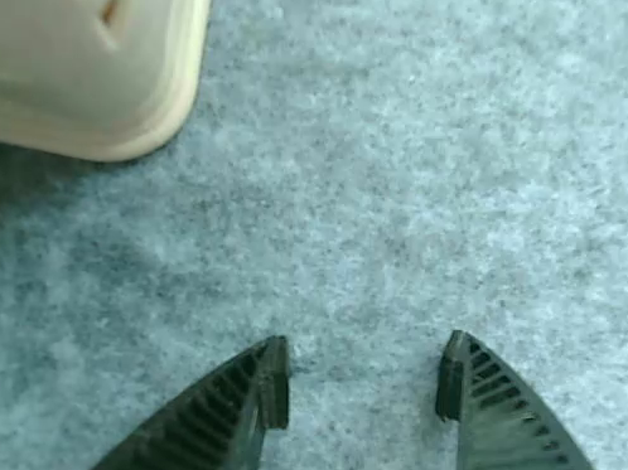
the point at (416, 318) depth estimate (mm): 140
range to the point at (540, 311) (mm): 140
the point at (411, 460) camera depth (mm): 138
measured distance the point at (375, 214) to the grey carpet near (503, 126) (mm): 40
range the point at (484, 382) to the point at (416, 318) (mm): 36
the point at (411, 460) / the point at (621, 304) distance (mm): 65
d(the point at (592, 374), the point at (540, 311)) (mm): 20
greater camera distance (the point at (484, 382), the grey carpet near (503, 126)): grey carpet near (503, 126)
